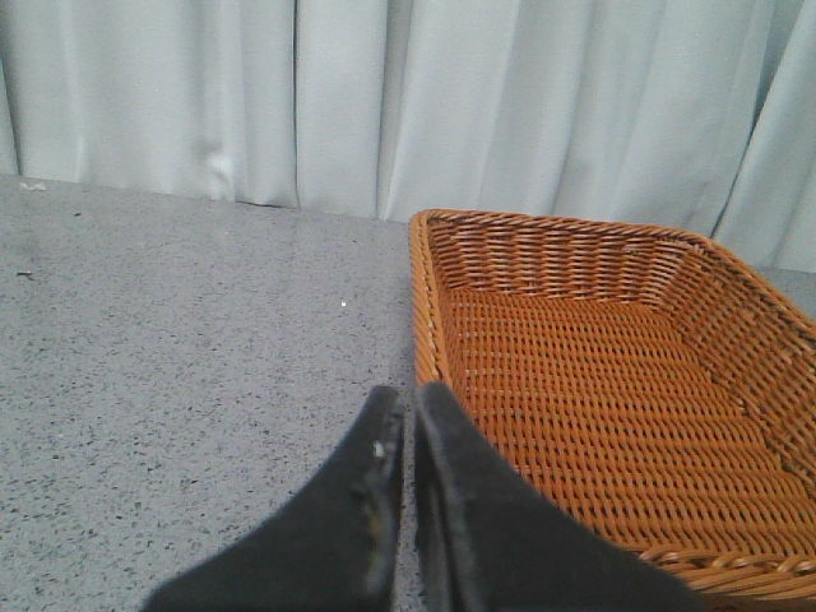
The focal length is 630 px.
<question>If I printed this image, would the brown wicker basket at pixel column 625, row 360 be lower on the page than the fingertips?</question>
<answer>no</answer>
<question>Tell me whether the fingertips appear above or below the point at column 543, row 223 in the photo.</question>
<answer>below</answer>
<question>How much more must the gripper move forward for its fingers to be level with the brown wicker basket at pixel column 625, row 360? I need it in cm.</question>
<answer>28.0 cm</answer>
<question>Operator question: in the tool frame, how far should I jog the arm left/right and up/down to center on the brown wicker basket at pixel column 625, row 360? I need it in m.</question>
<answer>0.150 m to the right, 0.127 m down</answer>
